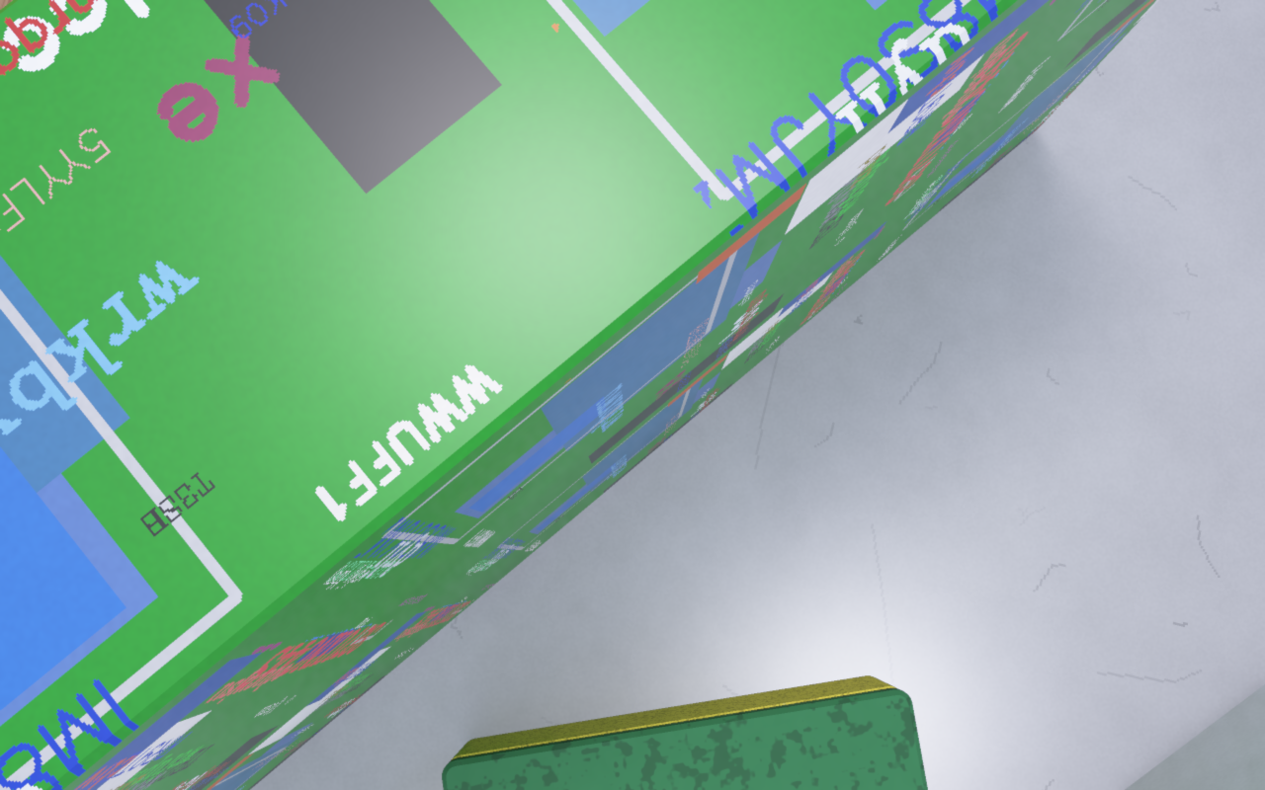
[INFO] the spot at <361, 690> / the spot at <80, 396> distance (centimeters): 18
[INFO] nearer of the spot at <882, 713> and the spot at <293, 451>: spot at <293, 451>
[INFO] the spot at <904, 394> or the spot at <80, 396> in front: spot at <80, 396>
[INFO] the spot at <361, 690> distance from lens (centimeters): 28
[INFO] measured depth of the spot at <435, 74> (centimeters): 12
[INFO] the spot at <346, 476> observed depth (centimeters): 11
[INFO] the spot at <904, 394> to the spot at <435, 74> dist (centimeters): 21
